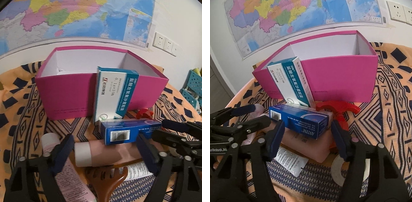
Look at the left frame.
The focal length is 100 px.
Distance from the blue carton seen at [127, 132] to the teal-and-white medicine carton seen at [114, 93]? 0.06 m
Of the open magenta box seen at [73, 93] and the peach tube seen at [104, 152], which is a longer way from the camera? the open magenta box
Which one is less deep in the scene, the teal-and-white medicine carton seen at [114, 93] or the brown wooden comb seen at [109, 178]? the brown wooden comb
